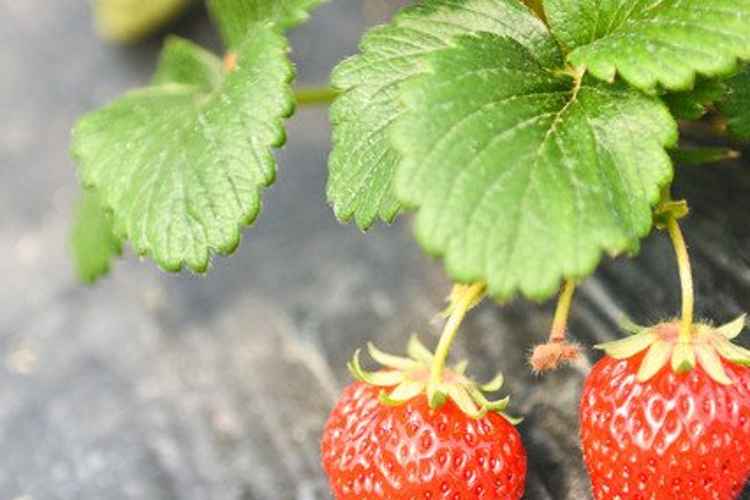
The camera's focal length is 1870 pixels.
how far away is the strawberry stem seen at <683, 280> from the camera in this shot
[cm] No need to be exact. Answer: 31 centimetres
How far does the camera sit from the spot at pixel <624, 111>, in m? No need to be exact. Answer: 0.31 metres
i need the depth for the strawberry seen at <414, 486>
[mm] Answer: 316 millimetres
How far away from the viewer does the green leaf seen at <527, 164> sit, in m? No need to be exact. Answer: 0.30 metres
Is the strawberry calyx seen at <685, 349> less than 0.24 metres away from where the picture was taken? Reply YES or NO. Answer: NO
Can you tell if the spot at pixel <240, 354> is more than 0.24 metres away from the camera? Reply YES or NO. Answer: YES
